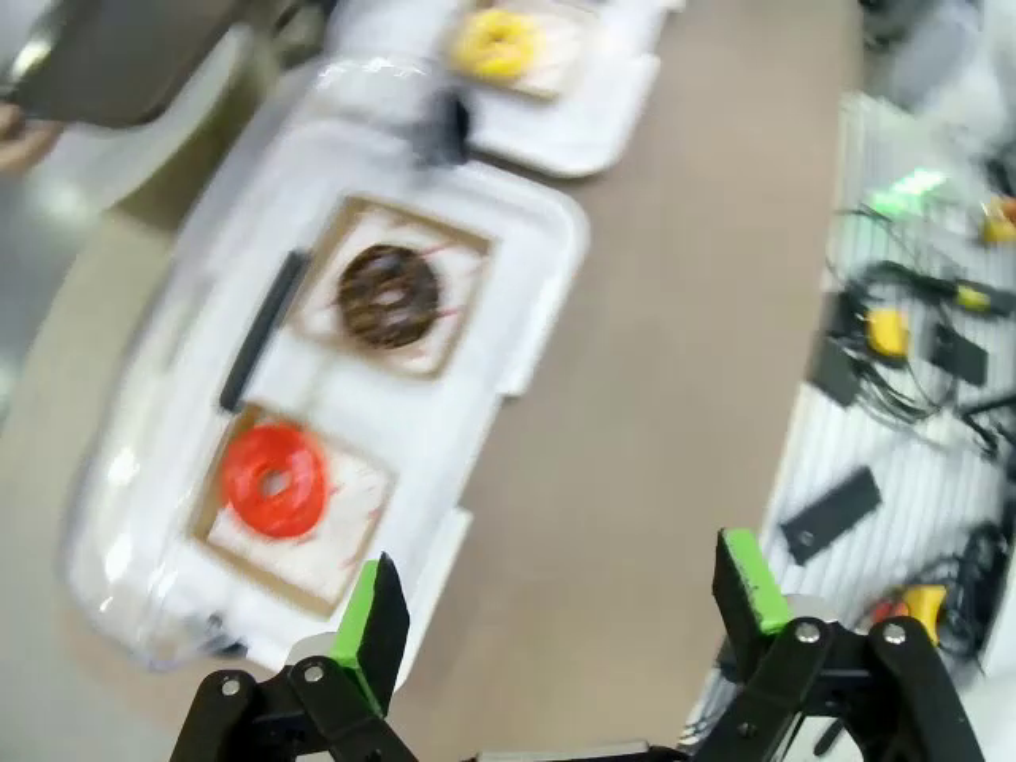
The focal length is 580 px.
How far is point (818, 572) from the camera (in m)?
0.612
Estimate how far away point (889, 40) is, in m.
1.701
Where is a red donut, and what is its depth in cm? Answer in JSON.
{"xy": [273, 478], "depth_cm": 42.9}
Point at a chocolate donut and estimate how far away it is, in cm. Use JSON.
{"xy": [389, 296], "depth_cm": 45.9}
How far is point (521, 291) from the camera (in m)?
0.492
